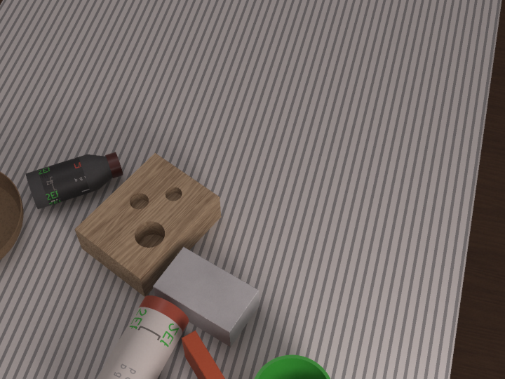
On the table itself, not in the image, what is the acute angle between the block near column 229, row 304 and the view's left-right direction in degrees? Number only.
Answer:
33
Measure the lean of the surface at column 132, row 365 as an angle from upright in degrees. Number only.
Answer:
76
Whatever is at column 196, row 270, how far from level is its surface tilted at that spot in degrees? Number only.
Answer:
0
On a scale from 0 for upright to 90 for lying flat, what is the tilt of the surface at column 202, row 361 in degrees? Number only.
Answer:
90
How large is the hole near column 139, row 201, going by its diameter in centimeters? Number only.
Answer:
2.2
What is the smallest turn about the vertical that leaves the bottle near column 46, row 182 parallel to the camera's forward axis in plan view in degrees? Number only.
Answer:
69
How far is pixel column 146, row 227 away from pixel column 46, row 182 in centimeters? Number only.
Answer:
13.3
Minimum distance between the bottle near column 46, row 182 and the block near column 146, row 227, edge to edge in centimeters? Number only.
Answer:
2.3
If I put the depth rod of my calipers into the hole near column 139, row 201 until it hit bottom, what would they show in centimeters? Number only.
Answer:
1.4
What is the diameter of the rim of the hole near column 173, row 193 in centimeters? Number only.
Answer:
1.9
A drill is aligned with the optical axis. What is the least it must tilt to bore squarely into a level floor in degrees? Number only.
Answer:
33
